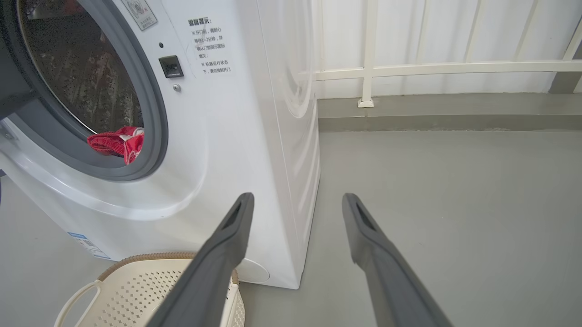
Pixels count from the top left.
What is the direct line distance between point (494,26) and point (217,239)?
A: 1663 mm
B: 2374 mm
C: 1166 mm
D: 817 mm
C: 1166 mm
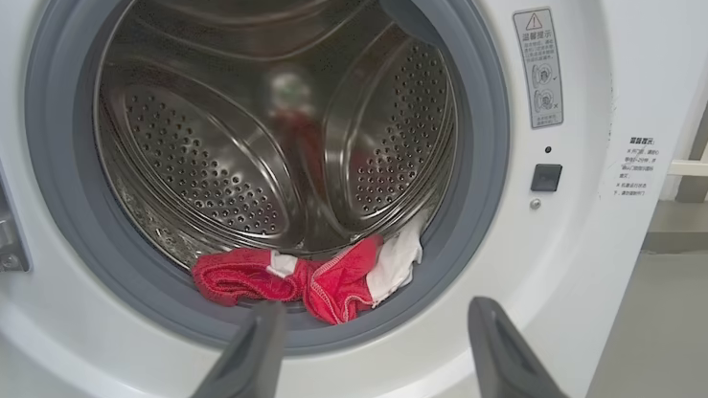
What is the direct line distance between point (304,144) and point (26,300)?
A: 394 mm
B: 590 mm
A: 394 mm
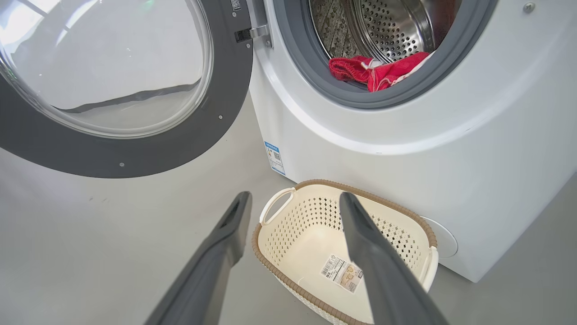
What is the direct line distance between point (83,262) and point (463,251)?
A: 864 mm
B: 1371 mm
A: 864 mm
